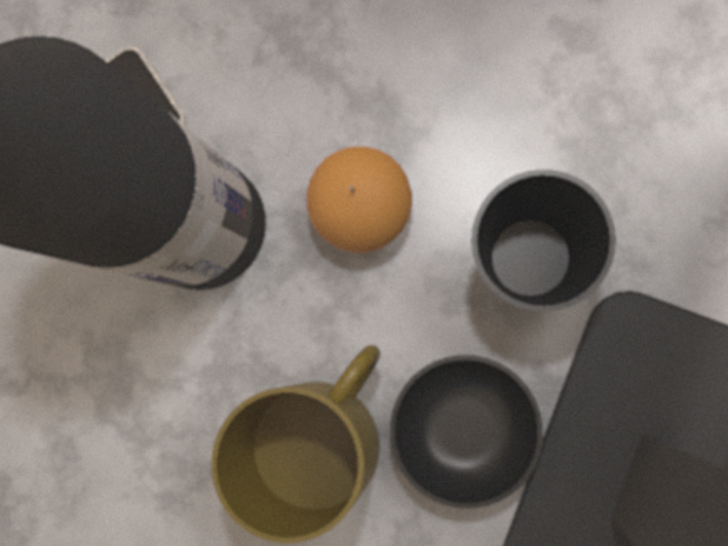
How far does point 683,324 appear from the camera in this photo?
544 mm

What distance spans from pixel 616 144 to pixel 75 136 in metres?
0.359

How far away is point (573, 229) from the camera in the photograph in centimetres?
53.4

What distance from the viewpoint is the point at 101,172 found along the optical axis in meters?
0.347

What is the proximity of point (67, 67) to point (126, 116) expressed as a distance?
0.028m

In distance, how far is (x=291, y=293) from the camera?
58.3cm

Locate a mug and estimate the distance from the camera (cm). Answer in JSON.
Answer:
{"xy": [298, 455], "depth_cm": 56.9}

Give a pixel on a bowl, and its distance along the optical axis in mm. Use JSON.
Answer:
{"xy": [466, 431], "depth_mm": 559}

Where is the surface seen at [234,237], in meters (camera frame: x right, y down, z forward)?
(-0.076, -0.020, 0.522)

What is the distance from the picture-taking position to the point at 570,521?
1.775 feet

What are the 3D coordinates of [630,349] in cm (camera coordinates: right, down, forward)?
(16.6, 4.8, 54.6)

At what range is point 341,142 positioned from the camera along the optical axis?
589 millimetres

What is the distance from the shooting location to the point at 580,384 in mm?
548

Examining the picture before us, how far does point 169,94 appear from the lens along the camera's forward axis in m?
0.598

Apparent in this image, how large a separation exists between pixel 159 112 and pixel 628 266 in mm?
312
